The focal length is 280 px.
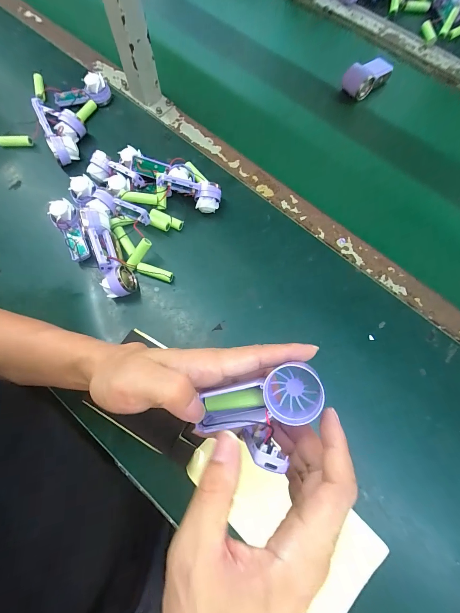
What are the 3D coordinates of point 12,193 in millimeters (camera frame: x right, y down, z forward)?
(-360, -187, 471)

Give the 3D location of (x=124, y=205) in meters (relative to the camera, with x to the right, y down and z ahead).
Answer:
(-0.150, -0.143, 0.402)

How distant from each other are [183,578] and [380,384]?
0.322 meters

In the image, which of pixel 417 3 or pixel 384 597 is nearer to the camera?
pixel 384 597

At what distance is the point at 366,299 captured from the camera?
401 mm

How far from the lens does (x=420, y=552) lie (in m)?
0.317

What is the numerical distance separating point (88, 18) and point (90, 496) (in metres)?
1.190

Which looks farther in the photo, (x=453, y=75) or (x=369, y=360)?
(x=453, y=75)

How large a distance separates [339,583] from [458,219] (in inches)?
21.04

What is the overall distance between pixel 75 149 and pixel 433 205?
609 mm

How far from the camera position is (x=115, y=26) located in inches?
16.31

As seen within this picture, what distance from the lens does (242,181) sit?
463 mm

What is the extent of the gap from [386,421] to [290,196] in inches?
13.52

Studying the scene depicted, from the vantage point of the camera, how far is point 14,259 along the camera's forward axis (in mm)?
425

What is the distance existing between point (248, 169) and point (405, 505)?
50.6cm

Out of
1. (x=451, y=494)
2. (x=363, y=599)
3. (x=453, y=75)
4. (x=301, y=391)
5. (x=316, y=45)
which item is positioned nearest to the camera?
(x=301, y=391)

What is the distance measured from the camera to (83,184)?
0.419 m

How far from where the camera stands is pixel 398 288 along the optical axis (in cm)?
40.5

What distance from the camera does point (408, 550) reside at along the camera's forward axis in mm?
318

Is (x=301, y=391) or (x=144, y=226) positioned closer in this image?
(x=301, y=391)

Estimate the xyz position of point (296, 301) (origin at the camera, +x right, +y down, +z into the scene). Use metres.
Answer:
(0.092, -0.007, 0.397)

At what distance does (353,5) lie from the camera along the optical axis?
57.0 cm

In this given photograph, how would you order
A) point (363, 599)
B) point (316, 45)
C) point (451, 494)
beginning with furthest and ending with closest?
point (316, 45) > point (451, 494) > point (363, 599)
